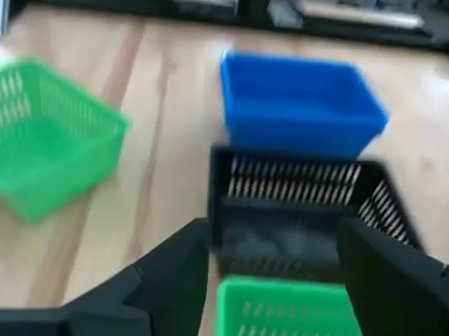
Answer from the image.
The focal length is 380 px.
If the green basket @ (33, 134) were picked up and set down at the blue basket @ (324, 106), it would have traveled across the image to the right.
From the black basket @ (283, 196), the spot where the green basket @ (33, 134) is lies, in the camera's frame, 24.2 centimetres to the left, 5.9 centimetres up and 3.0 centimetres forward.
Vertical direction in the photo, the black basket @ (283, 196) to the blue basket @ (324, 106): up.
